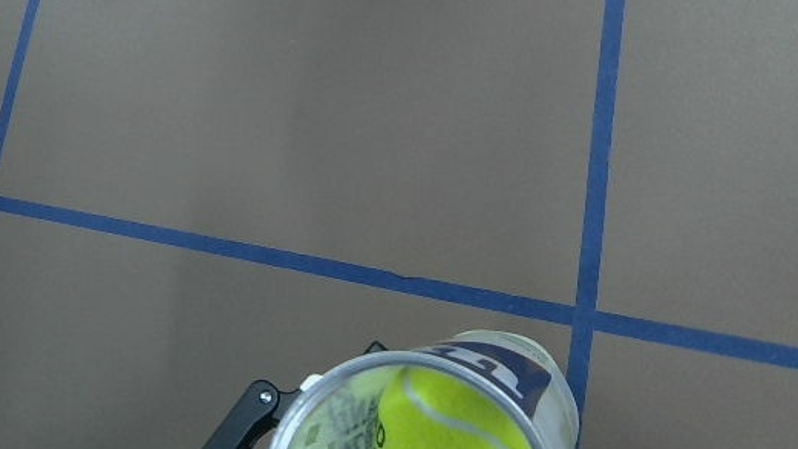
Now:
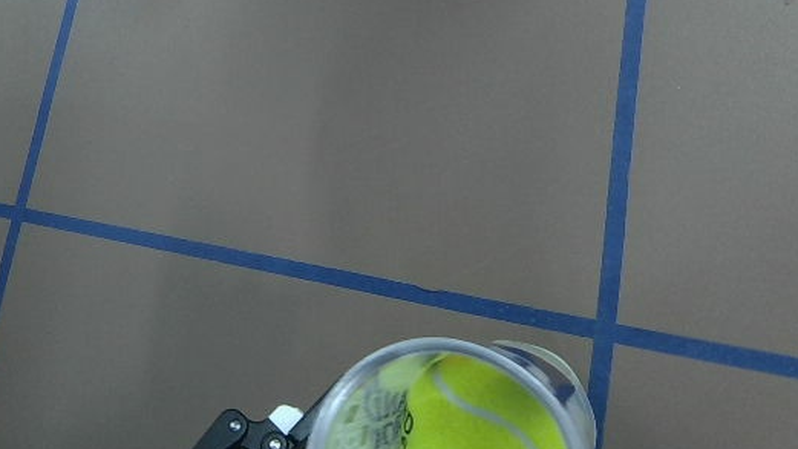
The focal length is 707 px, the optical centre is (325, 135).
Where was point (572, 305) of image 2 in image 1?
[550, 292]
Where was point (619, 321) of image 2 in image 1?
[598, 307]
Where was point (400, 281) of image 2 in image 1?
[375, 267]
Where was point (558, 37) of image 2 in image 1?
[538, 16]
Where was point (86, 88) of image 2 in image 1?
[53, 70]
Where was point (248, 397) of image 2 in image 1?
[220, 388]
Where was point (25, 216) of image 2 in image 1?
out of view
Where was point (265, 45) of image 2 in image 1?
[238, 25]
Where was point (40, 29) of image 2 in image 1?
[6, 10]
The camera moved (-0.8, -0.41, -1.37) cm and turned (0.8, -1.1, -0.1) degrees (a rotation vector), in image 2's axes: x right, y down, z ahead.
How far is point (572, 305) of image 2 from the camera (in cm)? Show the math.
Same point in image 1: (550, 292)
Lens distortion: small
Corrected for the turn = (550, 292) rotated by (-0.8, 1.1, 0.1) degrees = (566, 304)
Parallax in x = 566 − 572 = -6 px, too small to triangulate
Depth ≈ 37.9 cm
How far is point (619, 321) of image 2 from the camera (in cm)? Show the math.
Same point in image 1: (598, 307)
Lens distortion: small
Corrected for the turn = (598, 307) rotated by (-0.8, 1.1, 0.1) degrees = (614, 319)
Parallax in x = 614 − 619 = -5 px, too small to triangulate
Depth ≈ 37.0 cm
